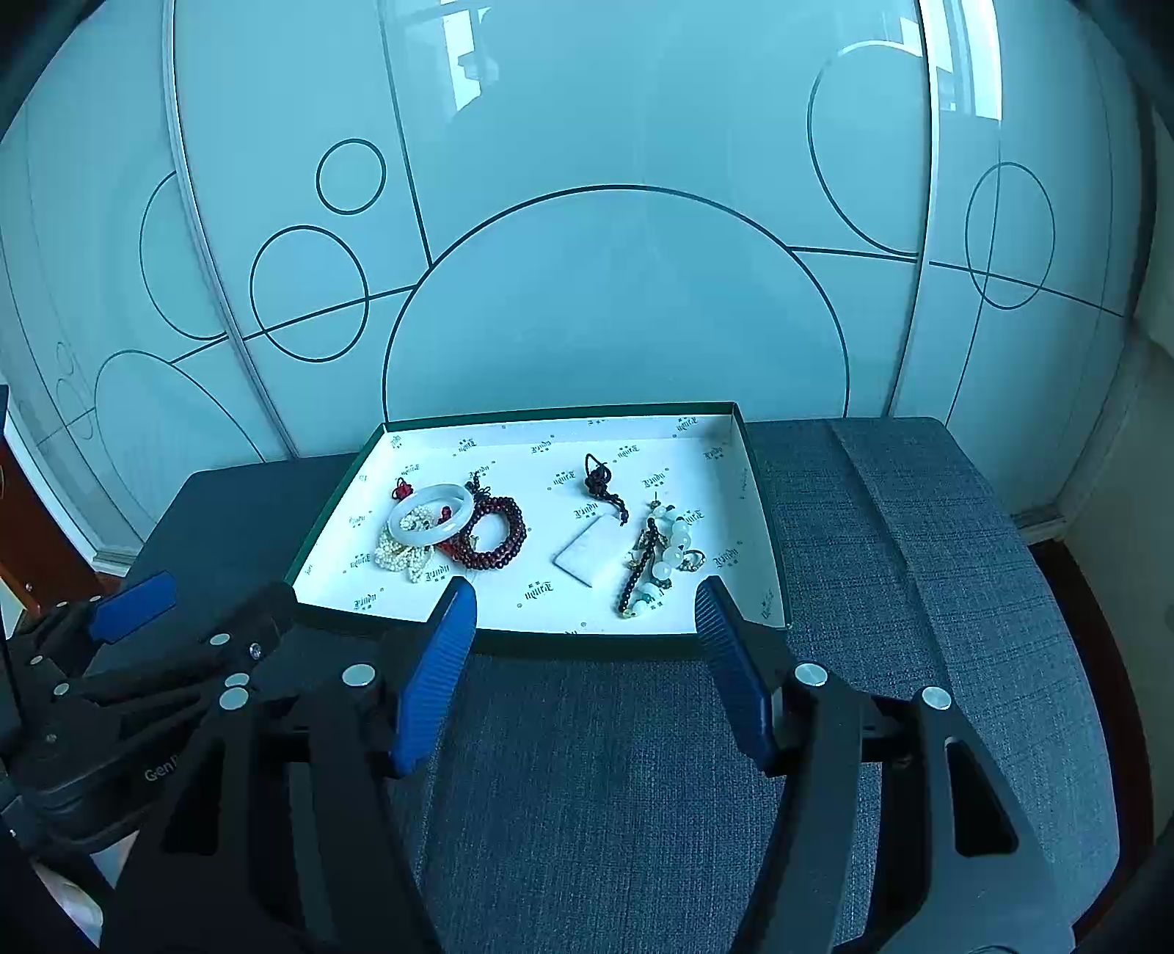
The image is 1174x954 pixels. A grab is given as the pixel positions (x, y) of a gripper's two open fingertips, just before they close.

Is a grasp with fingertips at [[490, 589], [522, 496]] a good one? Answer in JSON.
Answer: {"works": false, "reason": "slips"}

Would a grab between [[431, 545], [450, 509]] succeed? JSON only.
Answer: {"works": false, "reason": "too_narrow"}

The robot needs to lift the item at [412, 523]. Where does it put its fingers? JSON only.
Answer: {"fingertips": [[428, 567], [476, 489]]}

